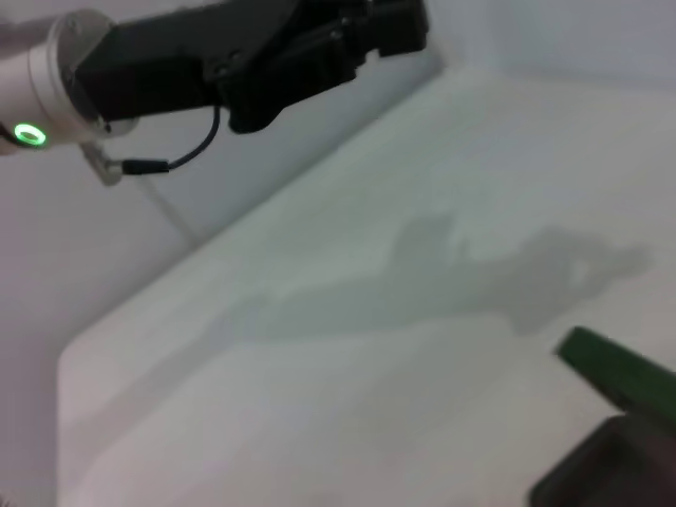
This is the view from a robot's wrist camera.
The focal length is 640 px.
- straight-line distance the spot at 439,475 to the spot at 341,377 (cm): 12.6
- dist the spot at 238,376 to the spot at 557,60 (cm): 45.2
- the spot at 557,60 z-depth (cm): 66.7
- the spot at 238,376 depth value (cm): 53.5
- spatial distance the spot at 60,333 to the spot at 548,173 (cm): 57.2
- depth reading for the spot at 71,370 (cm): 69.4
- measured depth of the spot at 548,173 (cm): 56.1
